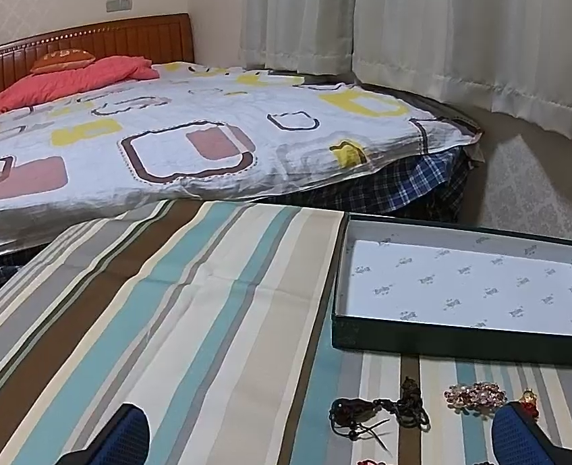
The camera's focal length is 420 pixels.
- What distance is pixel 485,314 from the camera at? Round it. Answer in a sentence.
- It's 0.4 m away.
- Checking: how far is pixel 541,169 from my camera right now? Round it. Answer in a sentence.
- I'd say 0.9 m.
- Which has the lower depth value, pixel 173,60 or pixel 33,98? Answer in a sentence.
- Pixel 33,98 is nearer.
